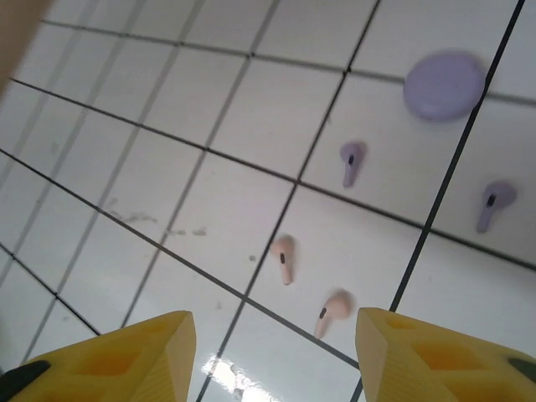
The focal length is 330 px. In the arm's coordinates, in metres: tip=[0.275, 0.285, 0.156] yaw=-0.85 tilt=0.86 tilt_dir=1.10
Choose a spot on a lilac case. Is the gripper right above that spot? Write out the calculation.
Lilac case: pixel (444, 84)
Spot straight below the gripper: (361, 317)
Gap right in the image ≈ 0.073 m
Gap up in the image ≈ 0.145 m
Image right, in the arm's axes = (cos(yaw), sin(yaw)) = (cos(-0.85), sin(-0.85)) = (0.660, -0.751)
Image up, in the arm's axes = (-sin(yaw), cos(yaw)) = (0.751, 0.660)
Move = gap right × image right + gap up × image up = 0.073 × (0.660, -0.751) + 0.145 × (0.751, 0.660) = (0.157, 0.041) m
New position = tip + move = (0.275, 0.285) + (0.157, 0.041) = (0.432, 0.326) m
Length of the move = √(0.157² + 0.041²) = 0.162 m
Lined up (within 0.02 m)? 0.162 ≥ 0.02, so no
